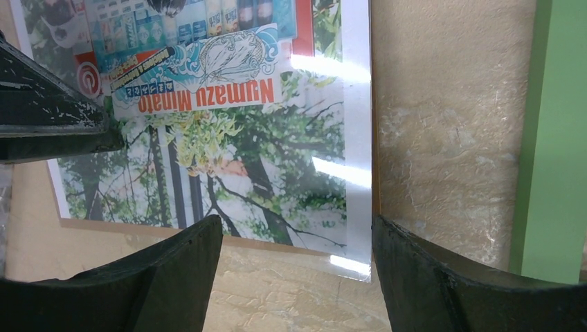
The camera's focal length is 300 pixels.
Question: Depth estimate for the spot at x=20, y=113, please.
Answer: roughly 144 millimetres

Question: What's the camera depth reading for the spot at x=127, y=214?
Answer: roughly 249 millimetres

Question: Order the spot at x=48, y=211 and the spot at x=304, y=30 by distance to the camera: which is closest?
Answer: the spot at x=304, y=30

Question: Estimate the distance from the camera to the spot at x=362, y=300.
Answer: roughly 187 millimetres

